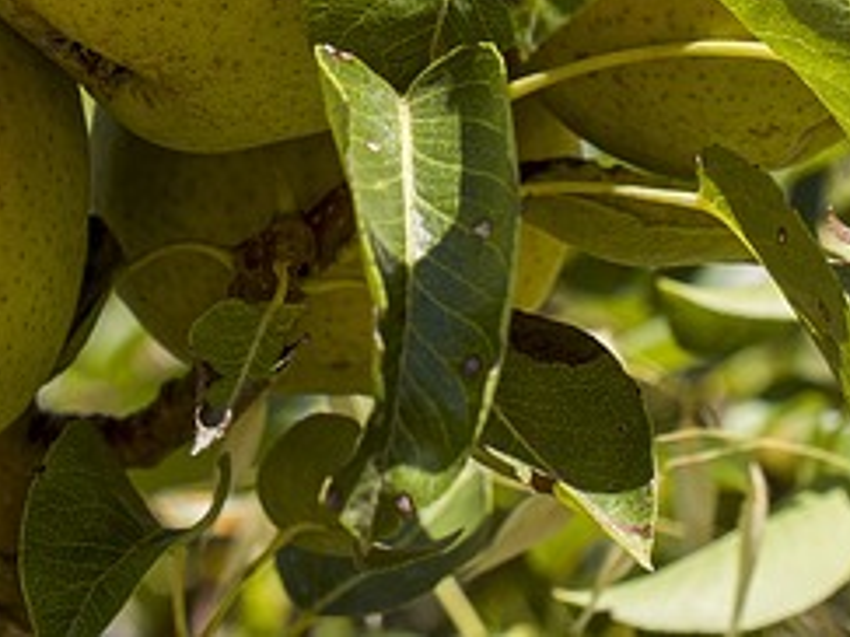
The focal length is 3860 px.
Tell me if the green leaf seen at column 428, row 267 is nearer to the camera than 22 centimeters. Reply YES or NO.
NO
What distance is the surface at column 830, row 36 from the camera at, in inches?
The depth is 19.7 inches.
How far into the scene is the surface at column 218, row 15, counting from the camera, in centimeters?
Somewhere near 52.7 centimeters.
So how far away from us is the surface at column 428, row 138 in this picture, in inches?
19.2 inches from the camera.
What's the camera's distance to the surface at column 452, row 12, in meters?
About 0.501 meters from the camera.
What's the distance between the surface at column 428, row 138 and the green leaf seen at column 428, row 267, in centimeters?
Approximately 2.0 centimeters.
